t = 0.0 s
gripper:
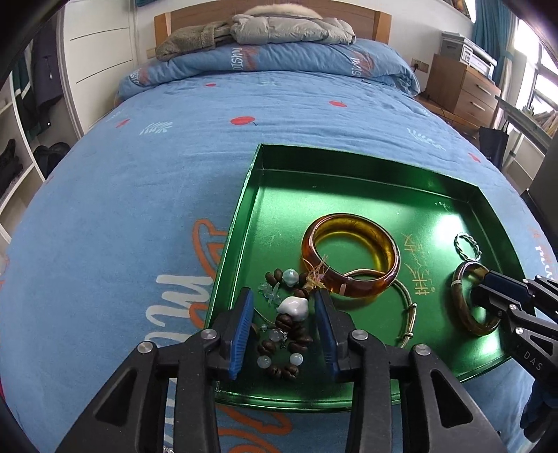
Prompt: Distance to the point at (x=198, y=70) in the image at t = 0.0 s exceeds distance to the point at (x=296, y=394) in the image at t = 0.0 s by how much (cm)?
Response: 59.9

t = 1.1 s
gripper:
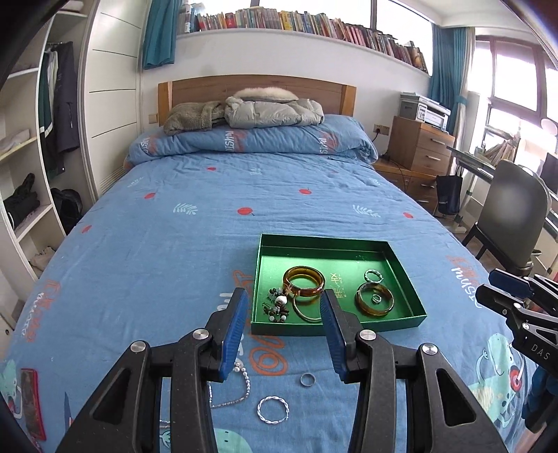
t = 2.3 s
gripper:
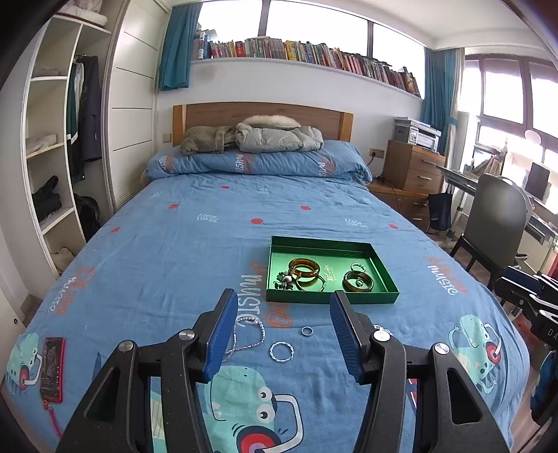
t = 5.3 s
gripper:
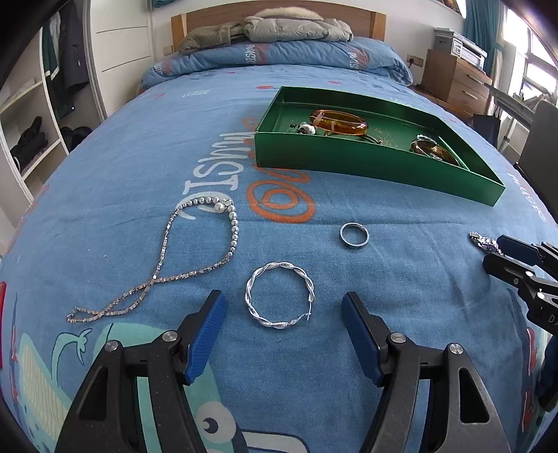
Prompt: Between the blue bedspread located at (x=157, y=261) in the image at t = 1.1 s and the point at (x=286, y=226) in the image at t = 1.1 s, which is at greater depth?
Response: point at (x=286, y=226) in the image at t = 1.1 s

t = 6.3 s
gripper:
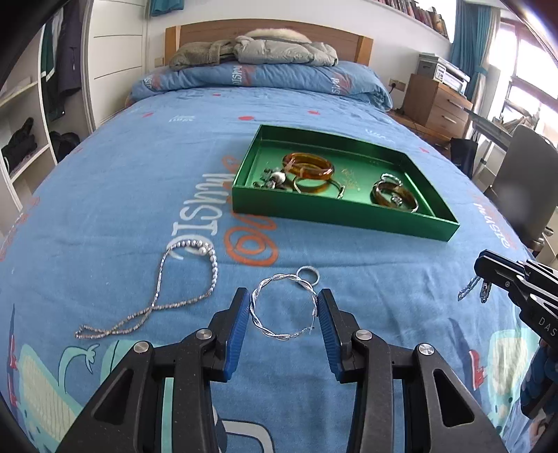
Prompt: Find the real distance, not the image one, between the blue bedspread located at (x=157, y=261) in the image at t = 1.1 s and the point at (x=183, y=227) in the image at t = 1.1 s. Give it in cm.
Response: 13.0

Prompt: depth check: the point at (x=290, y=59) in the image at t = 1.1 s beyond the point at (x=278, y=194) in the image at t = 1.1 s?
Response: yes

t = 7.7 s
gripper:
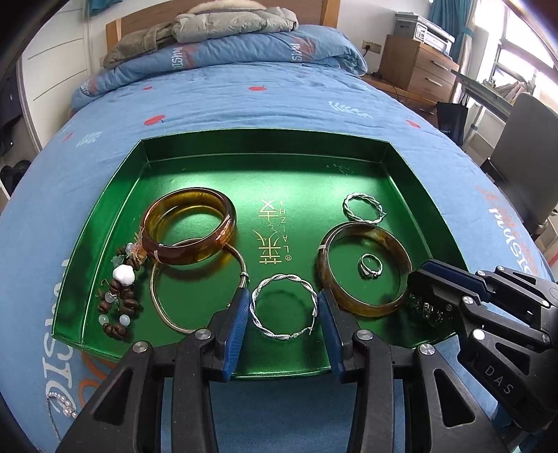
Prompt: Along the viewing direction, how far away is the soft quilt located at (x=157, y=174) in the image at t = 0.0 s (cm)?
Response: 22.9

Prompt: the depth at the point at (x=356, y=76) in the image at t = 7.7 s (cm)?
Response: 78.3

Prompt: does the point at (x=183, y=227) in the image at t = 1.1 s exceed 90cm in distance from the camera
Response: no

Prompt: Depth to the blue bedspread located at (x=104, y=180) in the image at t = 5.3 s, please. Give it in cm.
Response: 19.8

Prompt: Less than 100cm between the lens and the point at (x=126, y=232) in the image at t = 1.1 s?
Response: yes

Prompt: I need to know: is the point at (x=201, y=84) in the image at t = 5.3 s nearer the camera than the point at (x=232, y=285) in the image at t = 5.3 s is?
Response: no

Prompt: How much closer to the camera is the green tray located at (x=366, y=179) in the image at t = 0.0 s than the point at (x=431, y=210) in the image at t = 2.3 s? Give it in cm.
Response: 139.4

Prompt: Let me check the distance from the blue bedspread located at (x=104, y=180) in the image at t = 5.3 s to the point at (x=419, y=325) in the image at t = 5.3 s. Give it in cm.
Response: 34.8

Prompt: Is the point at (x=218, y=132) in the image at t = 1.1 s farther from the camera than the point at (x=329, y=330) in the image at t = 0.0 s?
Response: yes

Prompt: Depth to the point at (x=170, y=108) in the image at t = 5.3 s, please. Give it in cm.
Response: 36.0

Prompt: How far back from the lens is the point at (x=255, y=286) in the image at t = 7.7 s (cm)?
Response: 13.8

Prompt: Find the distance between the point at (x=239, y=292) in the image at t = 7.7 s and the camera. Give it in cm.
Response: 11.1

